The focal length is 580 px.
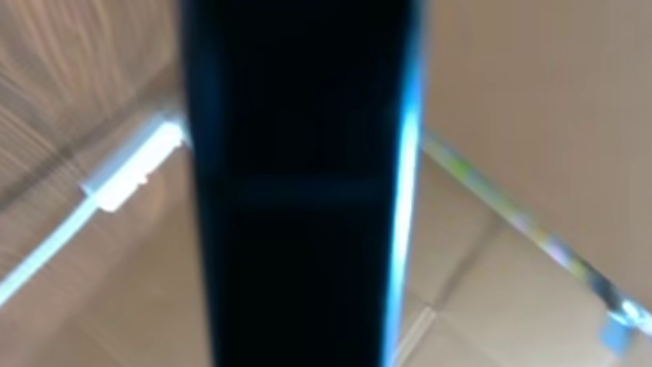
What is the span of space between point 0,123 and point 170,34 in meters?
0.164

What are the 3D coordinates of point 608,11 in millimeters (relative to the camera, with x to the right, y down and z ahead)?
(290, -177, 591)

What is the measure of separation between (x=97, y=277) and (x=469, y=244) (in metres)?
0.616

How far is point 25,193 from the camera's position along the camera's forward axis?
455 millimetres

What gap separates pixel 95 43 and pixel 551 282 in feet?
2.961

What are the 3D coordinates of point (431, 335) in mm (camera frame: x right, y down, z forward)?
(177, 254, 993)

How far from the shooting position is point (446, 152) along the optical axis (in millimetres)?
1023

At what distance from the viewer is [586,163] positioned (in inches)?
31.58

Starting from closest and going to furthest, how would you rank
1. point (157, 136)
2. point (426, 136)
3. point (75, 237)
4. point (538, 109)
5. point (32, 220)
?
point (32, 220) → point (157, 136) → point (75, 237) → point (538, 109) → point (426, 136)

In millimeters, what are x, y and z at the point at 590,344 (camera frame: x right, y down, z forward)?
(457, 278, 1030)

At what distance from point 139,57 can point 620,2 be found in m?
0.467

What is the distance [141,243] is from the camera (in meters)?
0.907

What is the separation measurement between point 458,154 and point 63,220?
0.660m

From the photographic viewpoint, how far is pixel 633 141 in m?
0.715

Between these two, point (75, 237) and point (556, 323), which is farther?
point (556, 323)

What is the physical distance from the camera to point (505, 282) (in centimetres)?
103.1

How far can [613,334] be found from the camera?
3.411 feet

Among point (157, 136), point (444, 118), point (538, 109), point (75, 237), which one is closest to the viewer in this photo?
point (157, 136)

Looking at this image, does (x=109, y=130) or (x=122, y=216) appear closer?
(x=109, y=130)

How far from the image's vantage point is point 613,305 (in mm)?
1052

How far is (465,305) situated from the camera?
101.3cm

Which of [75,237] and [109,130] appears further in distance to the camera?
[75,237]

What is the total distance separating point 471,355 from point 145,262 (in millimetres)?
558
